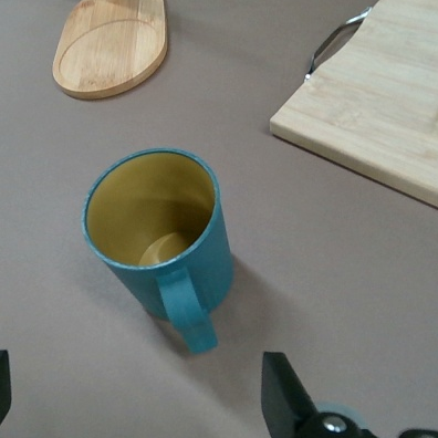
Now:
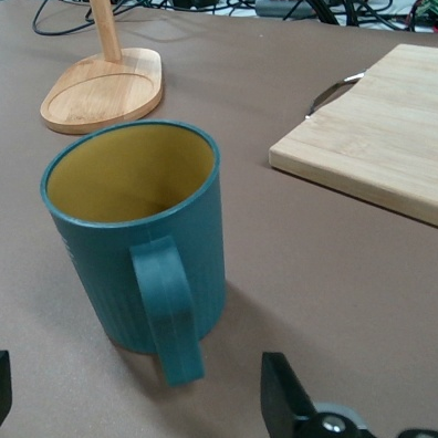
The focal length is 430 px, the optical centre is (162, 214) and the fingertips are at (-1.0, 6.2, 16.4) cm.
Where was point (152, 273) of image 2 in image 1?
[174, 301]
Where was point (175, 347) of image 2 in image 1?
[195, 338]
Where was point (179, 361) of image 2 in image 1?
[198, 343]
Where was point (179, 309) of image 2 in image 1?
[196, 322]
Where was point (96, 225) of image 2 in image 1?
[130, 266]
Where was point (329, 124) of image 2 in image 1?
[326, 88]
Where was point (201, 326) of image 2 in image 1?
[214, 299]
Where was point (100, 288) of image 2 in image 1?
[135, 293]
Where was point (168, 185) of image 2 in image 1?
[178, 200]
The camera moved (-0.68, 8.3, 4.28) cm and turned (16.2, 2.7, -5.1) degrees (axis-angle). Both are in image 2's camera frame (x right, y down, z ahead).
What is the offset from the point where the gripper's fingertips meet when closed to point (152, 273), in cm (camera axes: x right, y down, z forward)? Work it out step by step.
Match in image 1: (174, 301)
Lens distortion: small
Without the rotation = (174, 301) rotated by (-16.2, -2.7, 5.1) degrees = (139, 439)
Shift in y = 439 - 273 = 166 px
Pixels from centre = 439 - 214 = 225 px
Depth = (focal length * move down - pixels from centre * move ahead) / shift = (430 * 8.3 - 225 * 4.28) / 166 = (3569 - 963) / 166 = 2606 / 166 = 15.7 cm
Right of the camera = (x - centre x) * depth / focal length = (152 - 162) * 15.7 / 430 = -0.4 cm
Down from the camera = (y - centre y) * depth / focal length = (273 - 214) * 15.7 / 430 = 2.2 cm
From the fingertips = (right, down, depth) - fingertips = (-0.4, 2.2, 15.7) - (-1.0, 6.2, 16.4) = (0.6, -4.0, -0.7) cm
Between the fingers? no
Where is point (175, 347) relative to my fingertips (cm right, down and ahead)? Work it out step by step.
Match in image 1: (195, 338)
Lens distortion: small
Without the rotation = (195, 338) rotated by (-16.2, -2.7, 5.1) degrees = (159, 487)
Shift in y = 487 - 347 = 140 px
Pixels from centre = 487 - 214 = 273 px
Depth = (focal length * move down - pixels from centre * move ahead) / shift = (430 * 8.3 - 273 * 4.28) / 140 = (3569 - 1168.44) / 140 = 2400.56 / 140 = 17.1 cm
Right of the camera = (x - centre x) * depth / focal length = (175 - 162) * 17.1 / 430 = 0.5 cm
Down from the camera = (y - centre y) * depth / focal length = (347 - 214) * 17.1 / 430 = 5.3 cm
From the fingertips = (right, down, depth) - fingertips = (0.5, 5.3, 17.1) - (-1.0, 6.2, 16.4) = (1.5, -0.9, 0.7) cm
Between the fingers? maybe
